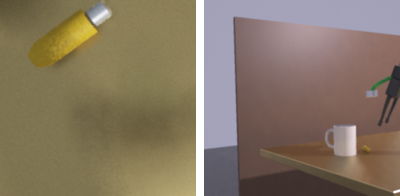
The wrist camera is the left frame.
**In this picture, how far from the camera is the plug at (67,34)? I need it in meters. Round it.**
That's 0.19 meters.

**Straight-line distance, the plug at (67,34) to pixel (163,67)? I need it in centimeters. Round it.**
That's roughly 6 centimeters.

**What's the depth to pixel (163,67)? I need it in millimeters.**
That's 195 millimeters.

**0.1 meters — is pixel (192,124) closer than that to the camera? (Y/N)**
N

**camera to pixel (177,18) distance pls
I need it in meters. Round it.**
0.19 meters, roughly.

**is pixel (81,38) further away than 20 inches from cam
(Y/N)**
N

